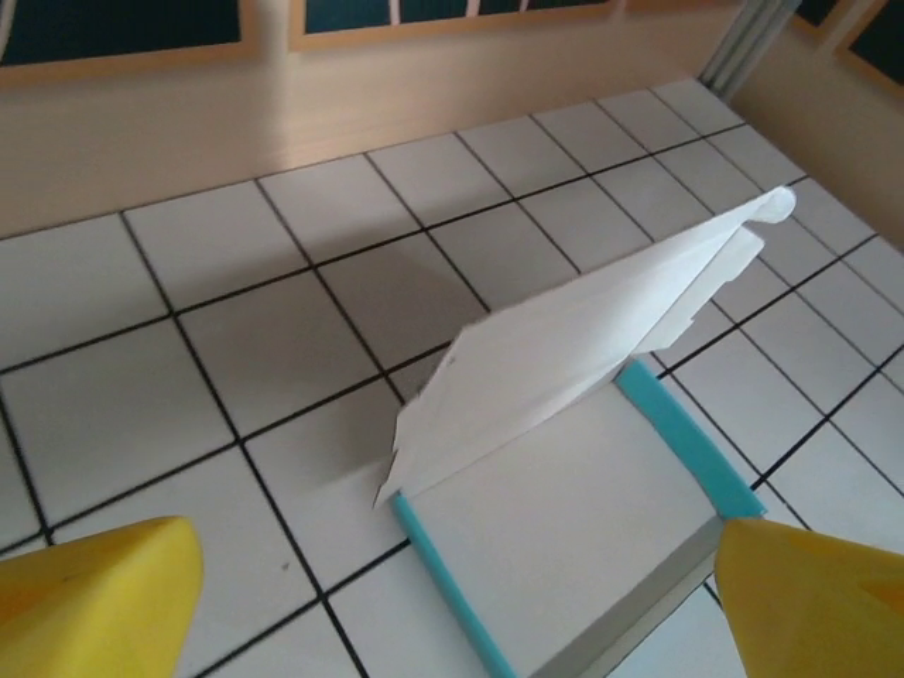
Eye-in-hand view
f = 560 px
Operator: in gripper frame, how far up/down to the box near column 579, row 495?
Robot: down 17.5 cm
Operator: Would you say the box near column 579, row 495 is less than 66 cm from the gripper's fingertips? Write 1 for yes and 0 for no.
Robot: 1
